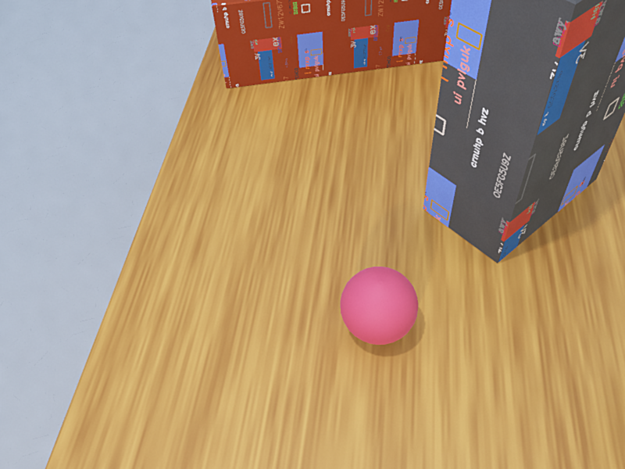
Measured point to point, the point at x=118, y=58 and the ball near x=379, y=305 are 1527 mm apart.
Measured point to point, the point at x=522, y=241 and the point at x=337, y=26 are 200 mm apart.
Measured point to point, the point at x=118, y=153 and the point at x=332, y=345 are 1196 mm apart.
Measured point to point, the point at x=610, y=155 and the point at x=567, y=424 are 196 mm apart.
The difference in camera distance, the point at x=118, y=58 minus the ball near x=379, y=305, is 1345 mm.
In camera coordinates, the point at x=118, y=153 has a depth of 1424 mm.
